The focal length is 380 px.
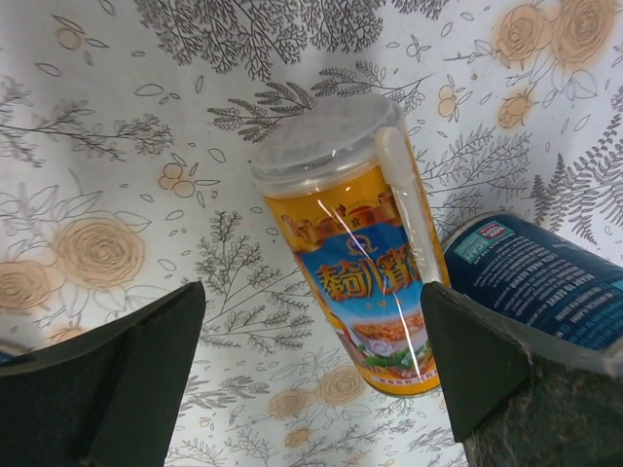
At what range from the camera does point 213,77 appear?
0.16 metres

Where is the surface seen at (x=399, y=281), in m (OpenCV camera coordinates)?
(0.035, 0.018, 0.157)

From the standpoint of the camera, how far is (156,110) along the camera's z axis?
0.16 m

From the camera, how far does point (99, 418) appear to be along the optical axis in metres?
0.08

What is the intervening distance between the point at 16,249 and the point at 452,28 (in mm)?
231

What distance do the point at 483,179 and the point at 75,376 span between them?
0.23m

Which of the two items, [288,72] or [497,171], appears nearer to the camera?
[288,72]

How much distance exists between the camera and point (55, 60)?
0.15 m

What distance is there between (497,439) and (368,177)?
8.5 centimetres

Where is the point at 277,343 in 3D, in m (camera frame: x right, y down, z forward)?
(-0.023, 0.067, 0.240)

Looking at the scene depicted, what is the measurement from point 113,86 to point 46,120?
1.20 inches

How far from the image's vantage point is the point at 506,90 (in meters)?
0.21

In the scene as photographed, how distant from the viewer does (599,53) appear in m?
0.22

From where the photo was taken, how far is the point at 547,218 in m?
0.26

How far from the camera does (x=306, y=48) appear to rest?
0.558ft

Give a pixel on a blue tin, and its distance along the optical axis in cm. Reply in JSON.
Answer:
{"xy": [545, 292], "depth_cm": 17.9}

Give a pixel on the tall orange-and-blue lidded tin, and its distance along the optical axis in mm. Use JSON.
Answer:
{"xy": [350, 282], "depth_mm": 162}

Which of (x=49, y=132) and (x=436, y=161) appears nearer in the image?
(x=49, y=132)

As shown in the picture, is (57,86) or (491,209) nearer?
(57,86)
